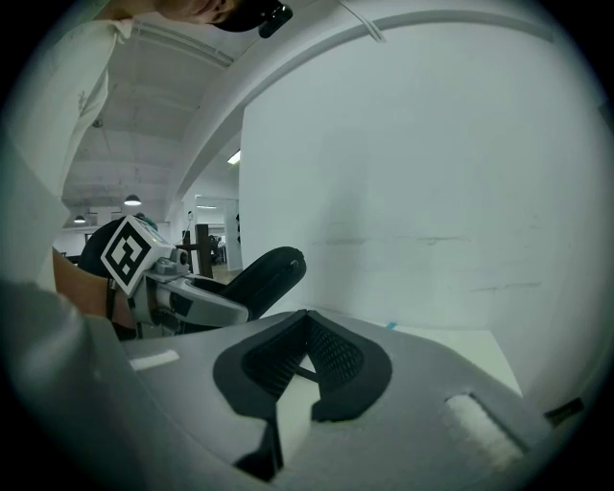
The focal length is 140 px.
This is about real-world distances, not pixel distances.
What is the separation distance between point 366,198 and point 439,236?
23.8 cm

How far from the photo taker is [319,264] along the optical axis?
532 mm

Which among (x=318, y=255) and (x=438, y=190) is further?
(x=318, y=255)

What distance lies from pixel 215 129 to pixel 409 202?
5.115ft

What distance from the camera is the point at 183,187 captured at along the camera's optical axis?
2060 millimetres

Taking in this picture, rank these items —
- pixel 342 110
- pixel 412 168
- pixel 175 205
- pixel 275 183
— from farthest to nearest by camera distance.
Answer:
pixel 175 205 > pixel 275 183 > pixel 342 110 > pixel 412 168

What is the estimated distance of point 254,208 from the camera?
731 millimetres

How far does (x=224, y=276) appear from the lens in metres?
3.498

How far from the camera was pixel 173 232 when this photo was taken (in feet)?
13.109

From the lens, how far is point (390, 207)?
37.9 centimetres

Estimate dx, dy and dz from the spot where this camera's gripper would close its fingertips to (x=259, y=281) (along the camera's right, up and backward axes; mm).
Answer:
(-49, 9, -54)

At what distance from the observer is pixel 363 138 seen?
0.397m

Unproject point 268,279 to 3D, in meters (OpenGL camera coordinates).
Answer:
(-0.046, -0.042, -0.162)

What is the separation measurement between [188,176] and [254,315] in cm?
259.6

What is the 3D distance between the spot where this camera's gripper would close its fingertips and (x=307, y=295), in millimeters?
497

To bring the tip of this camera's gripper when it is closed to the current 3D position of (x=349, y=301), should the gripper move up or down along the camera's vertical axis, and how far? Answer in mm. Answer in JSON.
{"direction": "down", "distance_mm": 150}

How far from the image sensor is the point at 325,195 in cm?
49.6

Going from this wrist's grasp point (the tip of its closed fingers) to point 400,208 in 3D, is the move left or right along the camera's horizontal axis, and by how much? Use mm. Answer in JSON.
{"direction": "right", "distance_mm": 269}

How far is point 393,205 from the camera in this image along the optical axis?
14.73 inches

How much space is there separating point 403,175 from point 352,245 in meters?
0.264

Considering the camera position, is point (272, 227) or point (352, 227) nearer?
point (352, 227)

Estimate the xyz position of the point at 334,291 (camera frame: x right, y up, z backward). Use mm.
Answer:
(95, -173, -505)

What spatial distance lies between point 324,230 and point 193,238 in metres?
3.040

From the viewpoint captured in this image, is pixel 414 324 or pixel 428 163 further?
pixel 414 324

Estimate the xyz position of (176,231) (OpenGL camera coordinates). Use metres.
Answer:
(-4.365, 0.389, -3.830)

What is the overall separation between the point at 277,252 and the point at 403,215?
37.0 centimetres

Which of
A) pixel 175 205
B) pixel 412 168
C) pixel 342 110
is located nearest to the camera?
pixel 412 168
